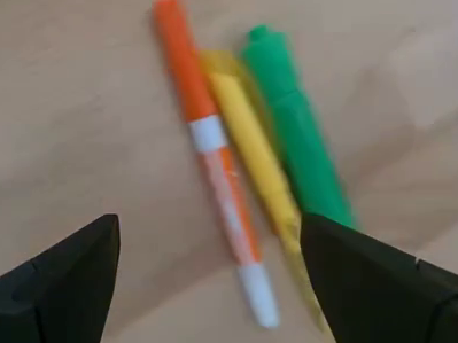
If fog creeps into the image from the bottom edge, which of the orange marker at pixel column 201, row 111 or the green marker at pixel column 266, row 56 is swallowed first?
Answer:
the orange marker
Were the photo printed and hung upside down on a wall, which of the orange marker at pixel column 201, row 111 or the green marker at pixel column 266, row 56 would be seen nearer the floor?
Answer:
the green marker
